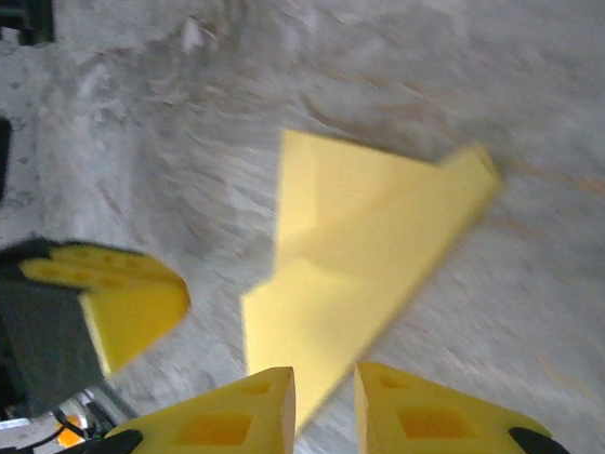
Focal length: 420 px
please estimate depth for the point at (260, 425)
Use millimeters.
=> roughly 66 mm
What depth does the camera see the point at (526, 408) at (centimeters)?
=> roughly 11.6 cm
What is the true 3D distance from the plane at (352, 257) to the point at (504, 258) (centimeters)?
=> roughly 5.5 cm
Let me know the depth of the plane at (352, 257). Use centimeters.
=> roughly 15.6 cm
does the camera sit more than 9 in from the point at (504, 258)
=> no
